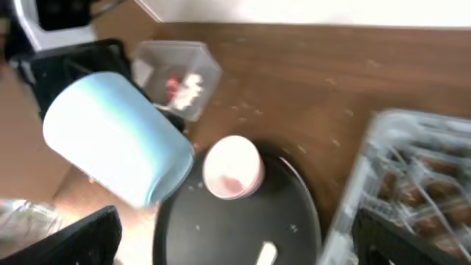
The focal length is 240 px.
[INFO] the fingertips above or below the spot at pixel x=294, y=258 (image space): above
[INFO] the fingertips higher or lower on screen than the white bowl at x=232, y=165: lower
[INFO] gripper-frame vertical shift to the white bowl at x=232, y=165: down by 0.20 meters
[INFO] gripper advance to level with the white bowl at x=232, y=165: 0.35 meters
